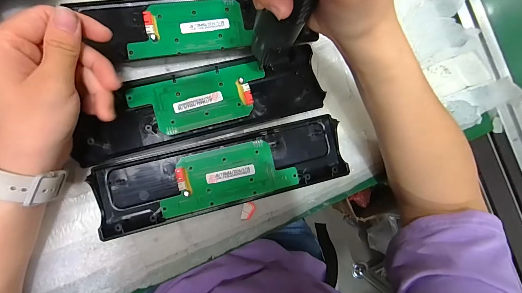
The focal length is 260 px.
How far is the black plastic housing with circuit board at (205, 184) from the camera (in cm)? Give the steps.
Opposite edges: (98, 204), (338, 147)
Real span: about 24.9 cm
Span in the image = sqrt((338 - 98)^2 + (204 - 147)^2) = 247 px
Distance from the camera = focal length * real span / span in the image = 260 * 24.9 / 247 = 26.2 cm
